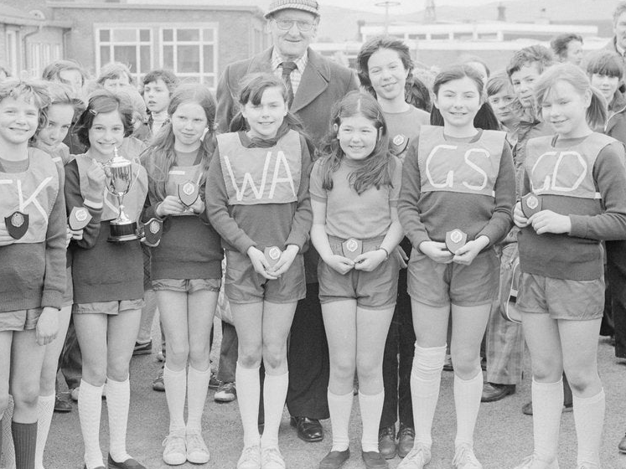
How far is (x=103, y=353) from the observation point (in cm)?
427

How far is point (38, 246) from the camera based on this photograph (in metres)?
3.82

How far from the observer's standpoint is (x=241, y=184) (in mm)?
4329

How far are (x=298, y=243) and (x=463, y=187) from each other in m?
0.79

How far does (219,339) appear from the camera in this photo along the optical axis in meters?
6.90

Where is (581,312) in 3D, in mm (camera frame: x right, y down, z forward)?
(1162, 339, 4081)

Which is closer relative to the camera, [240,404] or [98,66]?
[240,404]

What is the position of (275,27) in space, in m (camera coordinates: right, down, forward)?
(-0.20, -1.07, 4.86)

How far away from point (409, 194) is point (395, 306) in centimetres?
60

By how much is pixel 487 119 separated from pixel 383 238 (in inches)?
36.3

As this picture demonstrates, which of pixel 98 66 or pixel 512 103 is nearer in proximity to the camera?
pixel 512 103

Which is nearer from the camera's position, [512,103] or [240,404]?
[240,404]

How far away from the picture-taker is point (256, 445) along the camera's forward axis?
454 cm

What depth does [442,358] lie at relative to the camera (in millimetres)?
4418

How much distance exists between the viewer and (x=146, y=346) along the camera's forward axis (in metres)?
6.57

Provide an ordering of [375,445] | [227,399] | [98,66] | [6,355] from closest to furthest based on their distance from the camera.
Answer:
[6,355] < [375,445] < [227,399] < [98,66]

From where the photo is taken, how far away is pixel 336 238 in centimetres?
436

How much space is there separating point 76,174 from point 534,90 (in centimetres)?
207

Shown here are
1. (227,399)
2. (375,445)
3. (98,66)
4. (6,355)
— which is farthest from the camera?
(98,66)

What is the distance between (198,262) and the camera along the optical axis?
4414 mm

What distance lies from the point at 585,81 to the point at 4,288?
103 inches

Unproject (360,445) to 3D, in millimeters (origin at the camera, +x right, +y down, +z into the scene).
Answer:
(242, 1072, 4777)

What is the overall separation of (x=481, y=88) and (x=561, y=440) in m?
1.91
